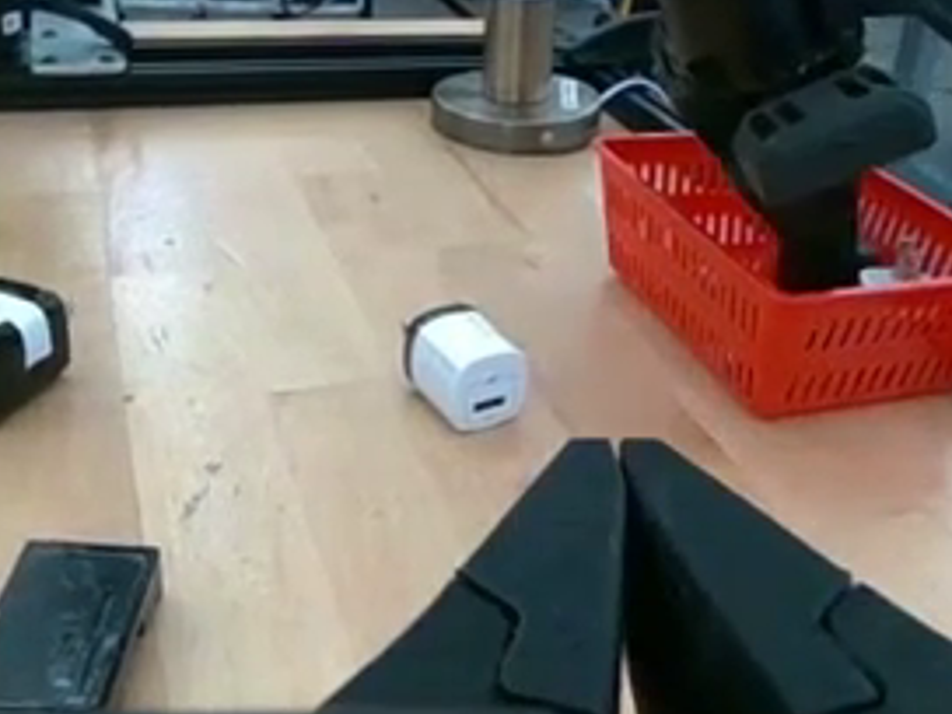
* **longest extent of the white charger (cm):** 5
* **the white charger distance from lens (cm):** 37
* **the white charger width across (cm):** 3
